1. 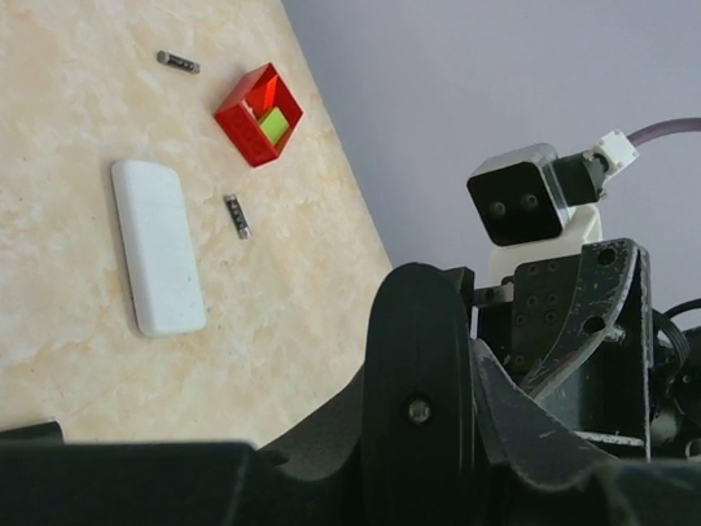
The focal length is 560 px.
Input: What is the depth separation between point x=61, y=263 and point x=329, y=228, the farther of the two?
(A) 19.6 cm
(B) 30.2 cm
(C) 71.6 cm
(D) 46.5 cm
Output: (B)
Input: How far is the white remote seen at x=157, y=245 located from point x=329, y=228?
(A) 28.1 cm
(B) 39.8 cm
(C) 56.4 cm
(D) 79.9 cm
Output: (A)
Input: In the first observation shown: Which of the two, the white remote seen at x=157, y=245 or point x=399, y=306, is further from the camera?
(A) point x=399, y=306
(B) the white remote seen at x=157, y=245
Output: (B)
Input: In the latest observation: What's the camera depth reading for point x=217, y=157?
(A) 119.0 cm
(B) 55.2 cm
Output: (B)
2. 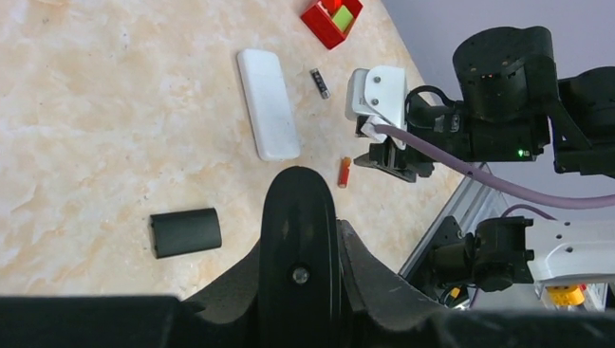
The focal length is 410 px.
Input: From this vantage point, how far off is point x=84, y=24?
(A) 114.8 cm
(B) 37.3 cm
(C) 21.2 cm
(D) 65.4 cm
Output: (B)
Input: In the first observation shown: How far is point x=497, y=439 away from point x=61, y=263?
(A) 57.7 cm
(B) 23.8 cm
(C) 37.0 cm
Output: (C)
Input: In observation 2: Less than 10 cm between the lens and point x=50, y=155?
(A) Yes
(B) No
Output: (B)
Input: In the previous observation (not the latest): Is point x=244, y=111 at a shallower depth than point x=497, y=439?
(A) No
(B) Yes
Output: (A)
